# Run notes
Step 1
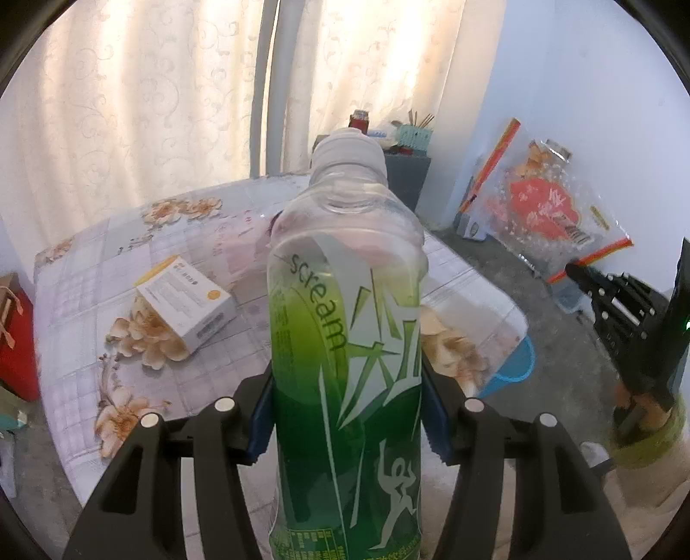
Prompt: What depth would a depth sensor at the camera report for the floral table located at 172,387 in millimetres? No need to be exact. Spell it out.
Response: one hundred ninety-three millimetres

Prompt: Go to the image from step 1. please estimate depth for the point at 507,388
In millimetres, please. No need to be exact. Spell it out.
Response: seven hundred twenty-nine millimetres

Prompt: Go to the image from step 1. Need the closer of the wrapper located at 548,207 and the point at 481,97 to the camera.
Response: the wrapper located at 548,207

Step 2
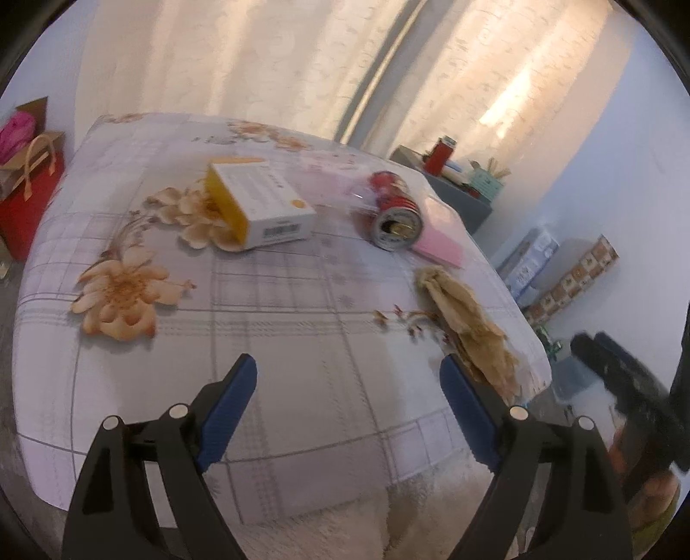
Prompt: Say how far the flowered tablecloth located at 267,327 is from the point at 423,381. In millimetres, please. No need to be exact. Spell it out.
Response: one hundred twenty-four millimetres

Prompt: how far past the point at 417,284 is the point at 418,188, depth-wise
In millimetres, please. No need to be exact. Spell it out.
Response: two hundred fourteen millimetres

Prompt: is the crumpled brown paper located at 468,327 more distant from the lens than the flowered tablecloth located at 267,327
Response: yes

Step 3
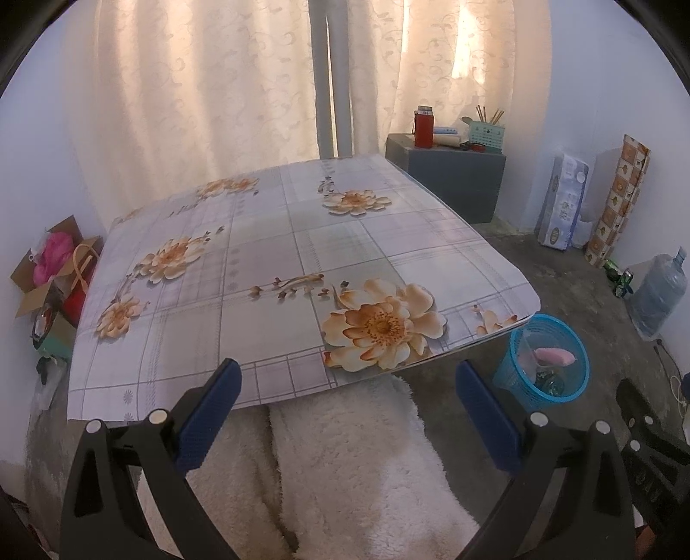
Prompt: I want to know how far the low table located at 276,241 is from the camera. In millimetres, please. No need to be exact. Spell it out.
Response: three hundred thirty-five millimetres

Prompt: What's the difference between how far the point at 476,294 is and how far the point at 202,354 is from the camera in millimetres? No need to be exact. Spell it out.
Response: thirty-six millimetres

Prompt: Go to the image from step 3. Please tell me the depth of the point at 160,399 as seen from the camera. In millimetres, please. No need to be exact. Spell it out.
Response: one hundred seventy-six millimetres

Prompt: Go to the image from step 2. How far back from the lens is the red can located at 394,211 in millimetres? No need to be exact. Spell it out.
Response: two hundred fifty-eight millimetres

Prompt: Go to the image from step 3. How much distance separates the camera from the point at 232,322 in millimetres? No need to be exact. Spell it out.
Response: two hundred thirty-seven millimetres

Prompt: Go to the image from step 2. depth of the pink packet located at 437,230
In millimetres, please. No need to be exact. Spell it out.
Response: two hundred eighty-five millimetres

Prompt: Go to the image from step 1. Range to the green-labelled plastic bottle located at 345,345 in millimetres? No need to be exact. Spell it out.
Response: seventy-five millimetres

